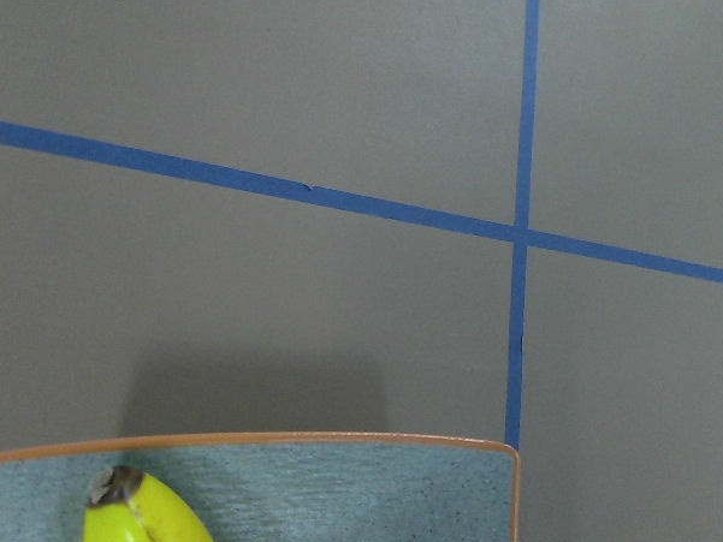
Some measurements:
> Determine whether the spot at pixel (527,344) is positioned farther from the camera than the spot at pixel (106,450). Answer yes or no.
yes
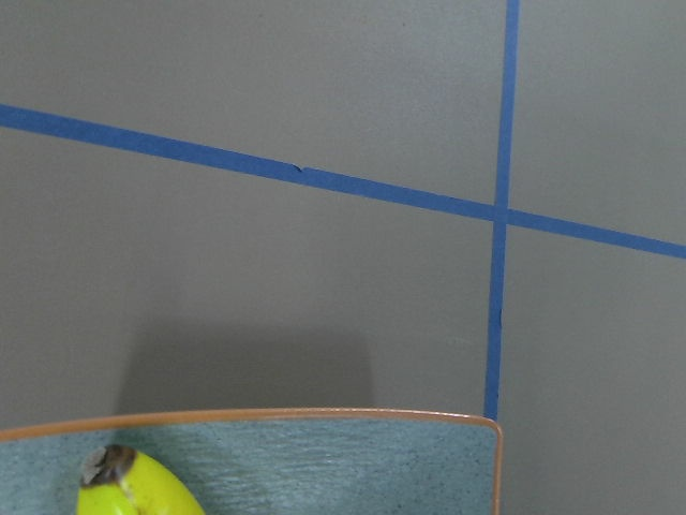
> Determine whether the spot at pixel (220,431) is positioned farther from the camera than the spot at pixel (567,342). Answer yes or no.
no
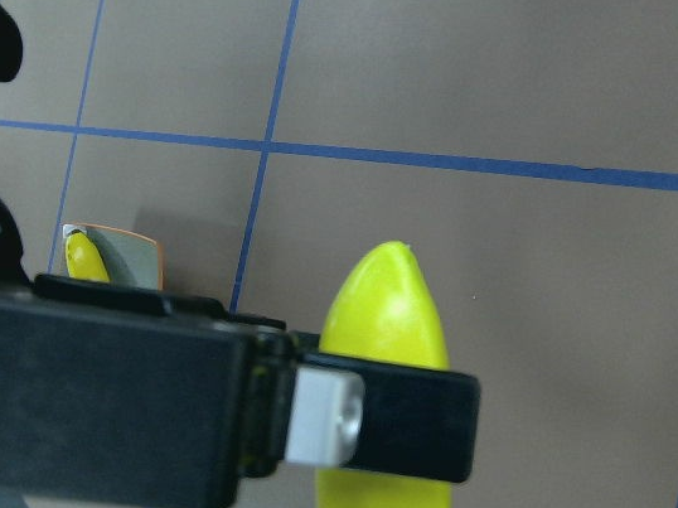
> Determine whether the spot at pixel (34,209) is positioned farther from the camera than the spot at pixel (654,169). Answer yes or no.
yes
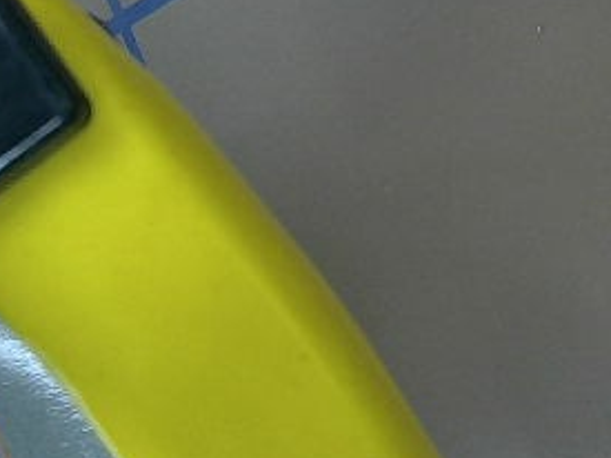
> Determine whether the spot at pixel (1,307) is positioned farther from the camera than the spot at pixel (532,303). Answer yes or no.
no
